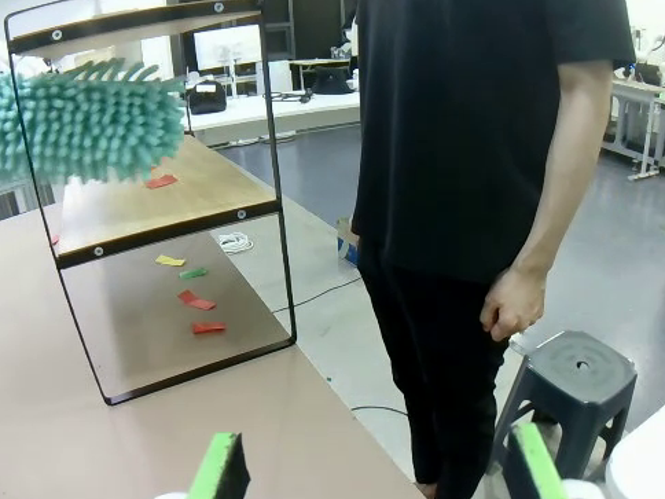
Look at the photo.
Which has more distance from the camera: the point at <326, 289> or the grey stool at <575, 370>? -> point at <326, 289>
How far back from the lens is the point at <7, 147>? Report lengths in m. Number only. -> 0.358
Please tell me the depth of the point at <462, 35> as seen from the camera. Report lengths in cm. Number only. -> 50.6
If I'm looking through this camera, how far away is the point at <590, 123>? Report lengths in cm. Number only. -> 47.8
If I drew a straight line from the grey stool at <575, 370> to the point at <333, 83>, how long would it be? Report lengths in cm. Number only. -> 187.3
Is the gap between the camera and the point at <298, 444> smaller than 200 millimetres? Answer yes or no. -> No
